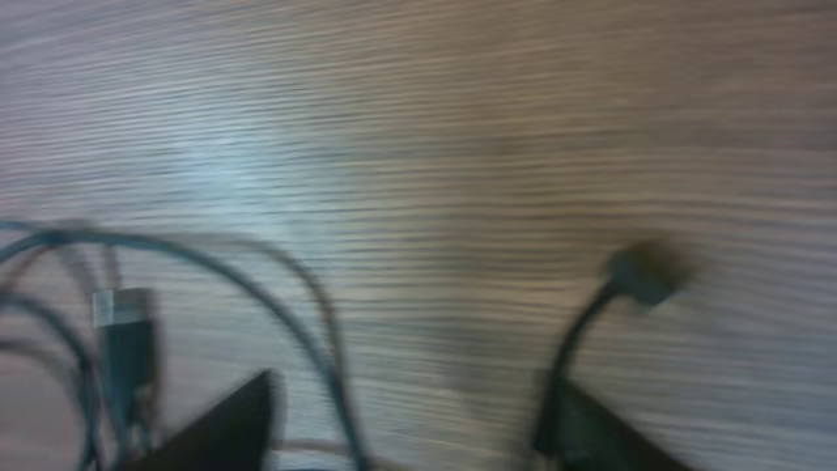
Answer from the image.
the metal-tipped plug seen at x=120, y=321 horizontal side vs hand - Left
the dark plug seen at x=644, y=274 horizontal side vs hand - Right
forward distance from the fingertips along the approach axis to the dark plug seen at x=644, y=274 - 0.028 meters
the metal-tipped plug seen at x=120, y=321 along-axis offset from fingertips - 0.066 meters
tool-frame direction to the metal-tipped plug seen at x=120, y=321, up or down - Down
